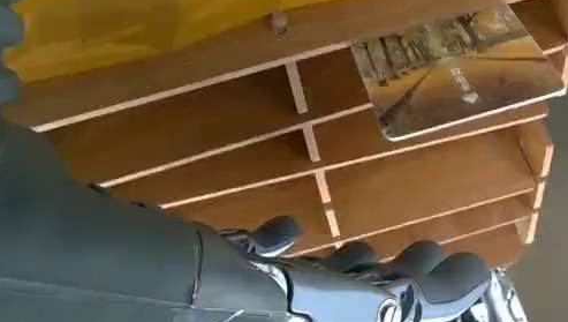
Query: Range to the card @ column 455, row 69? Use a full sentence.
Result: The camera's distance to the card @ column 455, row 69 comes out to 15.2 cm.
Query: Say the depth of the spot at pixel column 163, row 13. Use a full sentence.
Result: The spot at pixel column 163, row 13 is at a depth of 17.6 cm.
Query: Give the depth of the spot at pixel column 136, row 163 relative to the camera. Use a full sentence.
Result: The distance between the lens and the spot at pixel column 136, row 163 is 19.5 cm.
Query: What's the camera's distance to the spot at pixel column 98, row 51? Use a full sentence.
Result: The range from the camera to the spot at pixel column 98, row 51 is 17.5 cm.
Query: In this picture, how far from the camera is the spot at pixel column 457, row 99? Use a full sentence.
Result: In camera coordinates, the spot at pixel column 457, row 99 has a depth of 14.6 cm.
